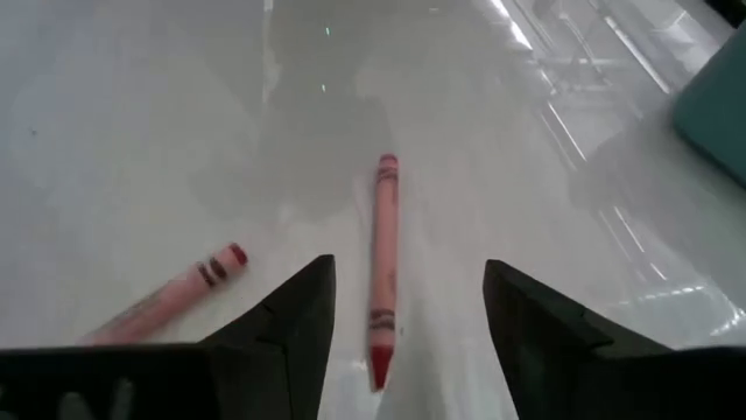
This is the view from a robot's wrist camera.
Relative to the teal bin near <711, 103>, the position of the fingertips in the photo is lower.
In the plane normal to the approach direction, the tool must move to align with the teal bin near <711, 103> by 182 millimeters right and 38 millimeters up.
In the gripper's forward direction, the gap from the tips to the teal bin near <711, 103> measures 129 millimeters.
